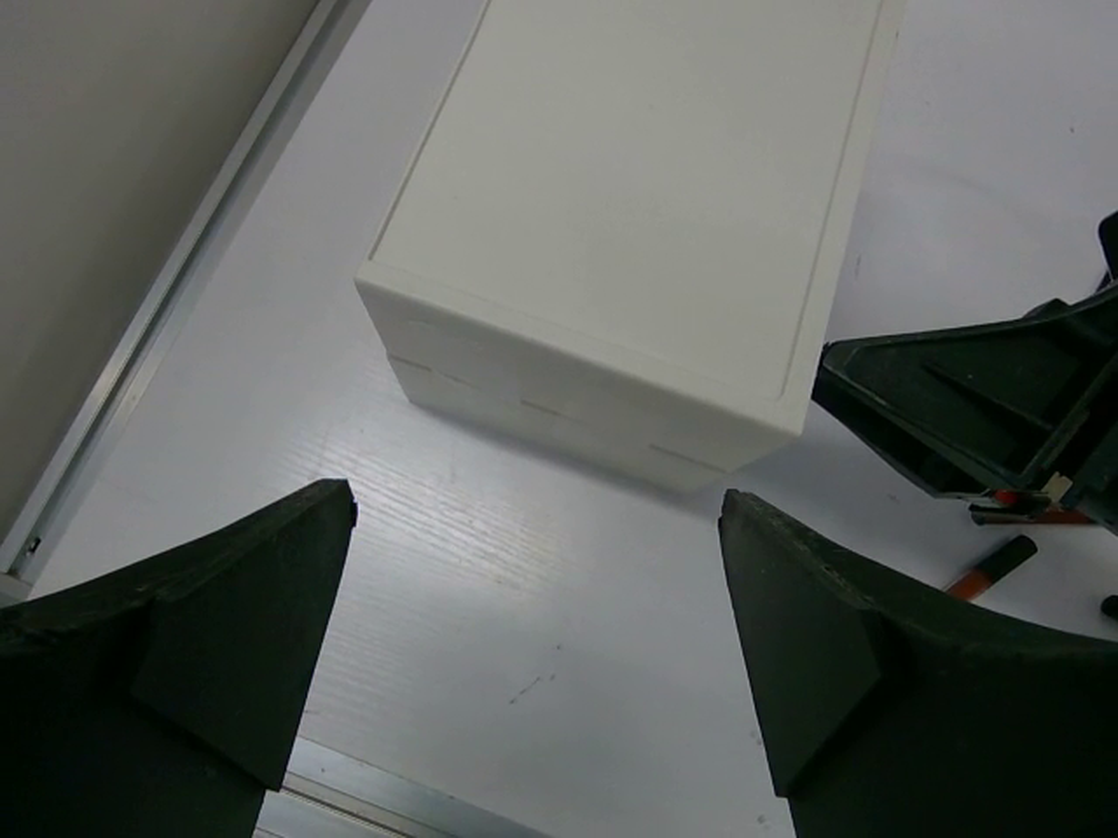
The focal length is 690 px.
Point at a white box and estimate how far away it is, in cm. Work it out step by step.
Position in the image: (600, 274)
Endpoints: (417, 156), (840, 257)
Span in pixels = √((840 − 417)² + (257 − 156)²) = 435 px
True span ≈ 16.3 cm
Depth = focal length × true span ÷ span in pixels = 690 × 16.3 ÷ 435 = 25.9 cm
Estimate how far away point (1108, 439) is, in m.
0.231
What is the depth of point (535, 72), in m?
0.267
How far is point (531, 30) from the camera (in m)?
0.272
